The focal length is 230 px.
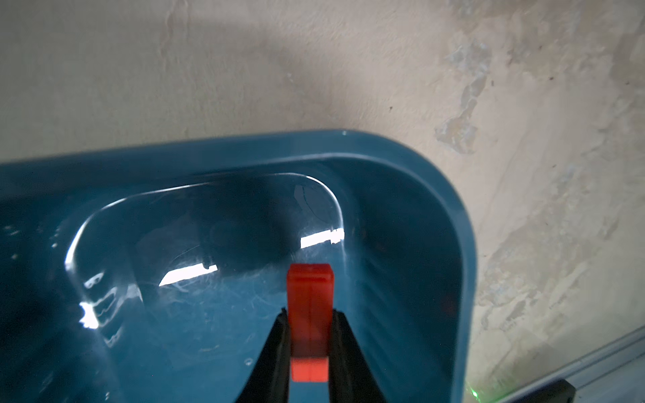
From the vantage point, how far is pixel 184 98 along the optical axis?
0.09 m

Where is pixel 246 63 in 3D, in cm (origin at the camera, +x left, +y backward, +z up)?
(2.9, -9.2, 5.1)

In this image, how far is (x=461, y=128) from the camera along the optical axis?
128 millimetres

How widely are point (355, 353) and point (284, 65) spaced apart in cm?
10.2

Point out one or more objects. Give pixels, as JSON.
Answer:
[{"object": "red drive", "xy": [309, 296]}]

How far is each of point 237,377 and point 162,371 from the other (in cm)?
3.8

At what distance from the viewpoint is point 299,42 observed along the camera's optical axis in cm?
9.6

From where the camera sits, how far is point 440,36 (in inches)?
4.39

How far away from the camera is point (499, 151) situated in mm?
140

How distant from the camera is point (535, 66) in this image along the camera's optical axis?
0.13 m

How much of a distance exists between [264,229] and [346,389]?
0.229 feet

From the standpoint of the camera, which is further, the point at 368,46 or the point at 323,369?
the point at 368,46

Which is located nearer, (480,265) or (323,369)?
(323,369)

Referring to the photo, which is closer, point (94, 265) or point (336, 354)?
point (336, 354)

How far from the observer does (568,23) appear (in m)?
0.13

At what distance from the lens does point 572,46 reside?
134 mm

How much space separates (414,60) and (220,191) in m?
0.11

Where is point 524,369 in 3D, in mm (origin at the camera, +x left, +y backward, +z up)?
(-202, -217, -156)
